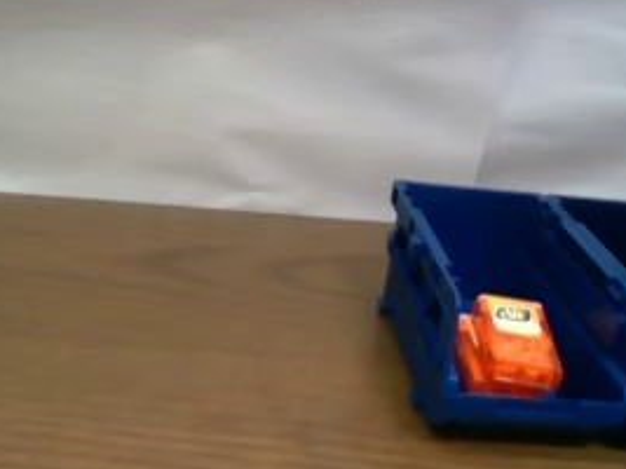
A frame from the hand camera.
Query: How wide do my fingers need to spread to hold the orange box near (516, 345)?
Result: 4.0cm
